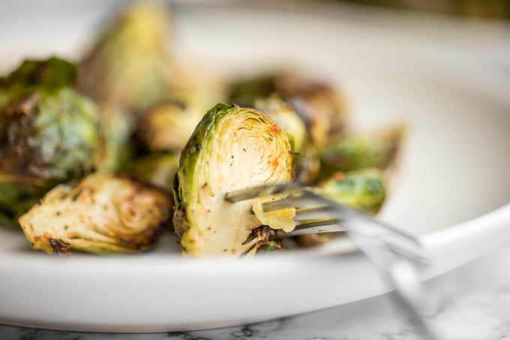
Operator: how long is the brussels sprout located at column 97, row 216
Give it in m.
Robot: ~0.038m
Operator: At what distance from the camera does the silver fork prong located at column 262, row 191 appear, in m?
Robot: ~0.210m
